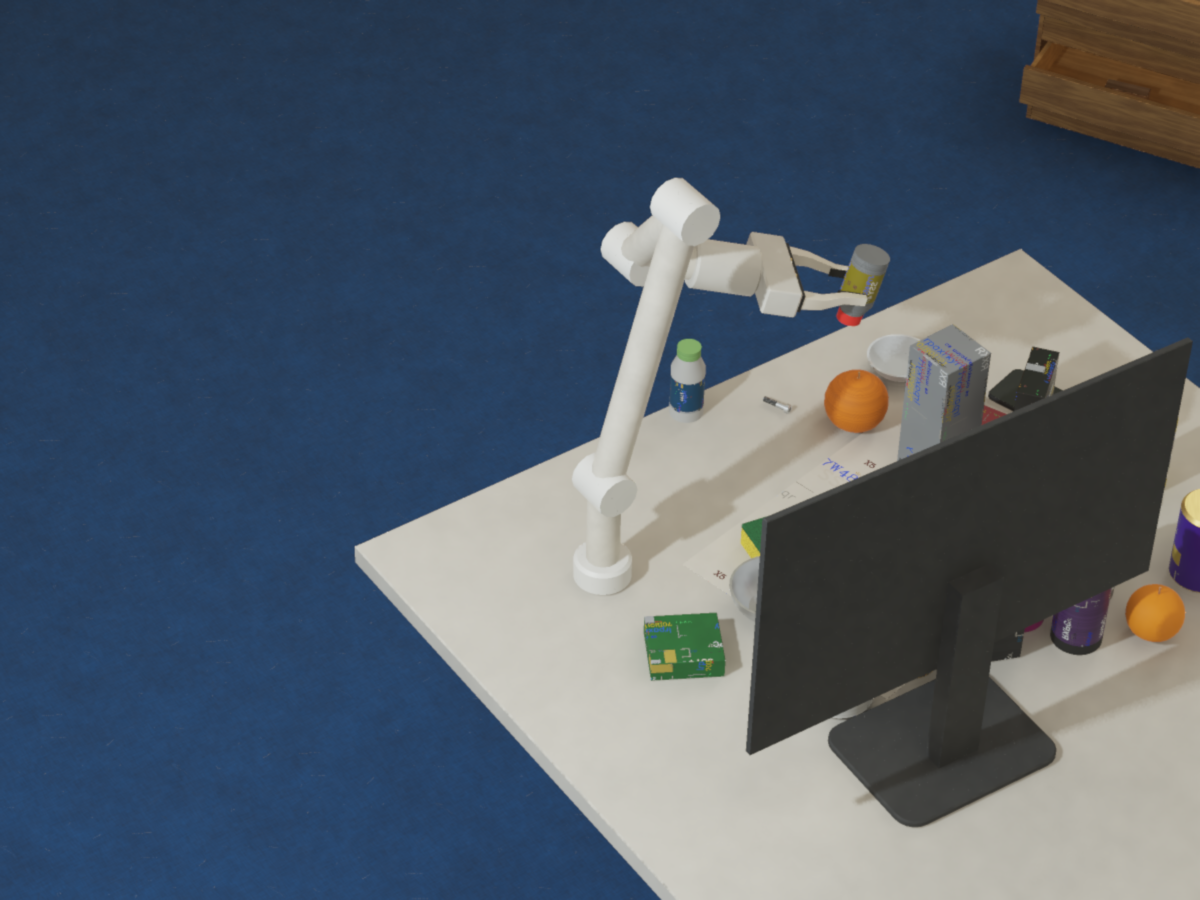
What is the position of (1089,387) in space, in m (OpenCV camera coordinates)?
(0.510, -0.065, 3.106)

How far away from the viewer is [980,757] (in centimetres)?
334.9

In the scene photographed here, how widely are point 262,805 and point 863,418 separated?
1015 millimetres

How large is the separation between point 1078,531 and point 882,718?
0.325 m

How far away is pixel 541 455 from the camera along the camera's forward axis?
4634 millimetres

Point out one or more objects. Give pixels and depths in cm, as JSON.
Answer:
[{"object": "bowl", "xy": [891, 356], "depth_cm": 388.1}]

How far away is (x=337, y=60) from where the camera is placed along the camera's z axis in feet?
17.823

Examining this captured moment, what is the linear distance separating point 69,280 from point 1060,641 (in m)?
2.092

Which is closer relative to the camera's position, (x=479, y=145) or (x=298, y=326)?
(x=298, y=326)

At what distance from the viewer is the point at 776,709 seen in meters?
3.138

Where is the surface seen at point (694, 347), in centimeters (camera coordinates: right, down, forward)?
(11.8, -12.8, 372.7)

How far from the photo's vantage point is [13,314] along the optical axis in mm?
4870

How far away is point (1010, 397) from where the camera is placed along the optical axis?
3819mm

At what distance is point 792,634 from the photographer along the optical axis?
3074 mm

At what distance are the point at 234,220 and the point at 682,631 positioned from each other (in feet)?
6.094

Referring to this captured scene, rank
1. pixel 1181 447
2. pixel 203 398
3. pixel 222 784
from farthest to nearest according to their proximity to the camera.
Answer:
pixel 203 398 > pixel 222 784 > pixel 1181 447

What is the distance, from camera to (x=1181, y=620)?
3.476m

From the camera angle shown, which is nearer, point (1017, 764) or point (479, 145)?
point (1017, 764)
